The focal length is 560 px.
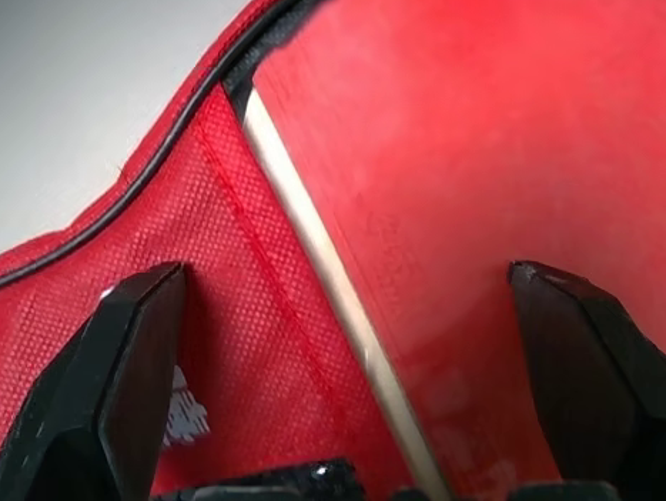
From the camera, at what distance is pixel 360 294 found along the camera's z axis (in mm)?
126

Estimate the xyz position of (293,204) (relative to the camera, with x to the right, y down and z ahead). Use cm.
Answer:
(-0.9, -1.0, 12.7)

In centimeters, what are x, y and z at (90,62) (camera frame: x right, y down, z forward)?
(-6.0, -4.7, 13.5)

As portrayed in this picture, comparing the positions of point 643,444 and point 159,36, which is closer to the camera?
point 643,444

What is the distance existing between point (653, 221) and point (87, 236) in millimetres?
127

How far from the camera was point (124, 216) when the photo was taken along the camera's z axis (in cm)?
12.9

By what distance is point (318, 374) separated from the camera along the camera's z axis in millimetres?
123

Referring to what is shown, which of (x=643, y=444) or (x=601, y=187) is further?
(x=601, y=187)

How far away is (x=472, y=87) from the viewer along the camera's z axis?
0.420 ft

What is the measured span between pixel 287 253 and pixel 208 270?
0.74 inches

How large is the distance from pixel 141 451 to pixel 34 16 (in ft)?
0.372

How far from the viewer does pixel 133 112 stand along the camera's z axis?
133mm

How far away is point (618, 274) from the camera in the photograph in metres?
0.124

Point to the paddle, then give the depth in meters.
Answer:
[481,122], 0.127 meters

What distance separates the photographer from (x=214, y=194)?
0.413ft

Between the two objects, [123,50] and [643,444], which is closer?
[643,444]

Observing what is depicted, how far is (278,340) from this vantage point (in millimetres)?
124
